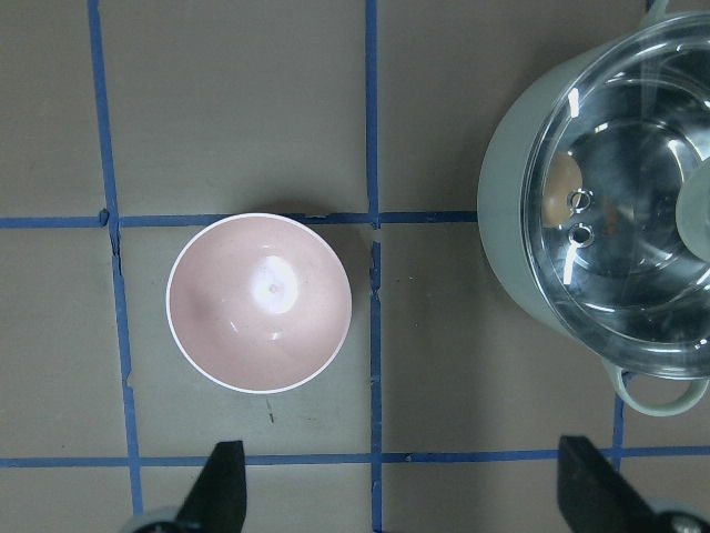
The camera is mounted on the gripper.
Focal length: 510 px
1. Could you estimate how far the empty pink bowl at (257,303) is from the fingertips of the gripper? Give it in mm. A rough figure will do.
Around 328 millimeters
